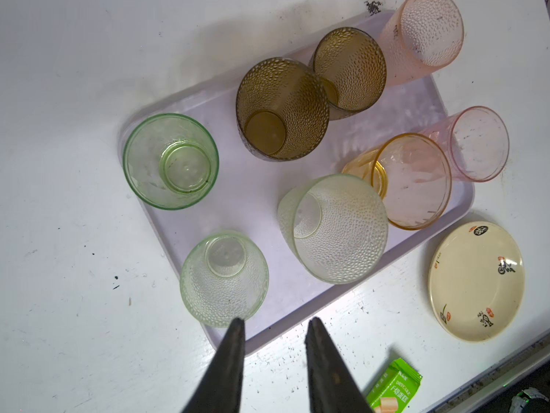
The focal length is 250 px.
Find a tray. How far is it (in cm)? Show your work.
Pixel: (253, 183)
Edges: (163, 248), (444, 108)
Span in pixels = √((444 − 163)² + (248 − 108)²) = 314 px
Real span ≈ 39.0 cm
Depth = focal length × real span ÷ span in pixels = 250 × 39.0 ÷ 314 = 31.1 cm
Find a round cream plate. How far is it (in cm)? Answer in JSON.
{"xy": [476, 272], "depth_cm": 34.8}
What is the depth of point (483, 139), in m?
0.284
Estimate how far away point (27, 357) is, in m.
0.251
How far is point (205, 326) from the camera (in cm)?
27.8
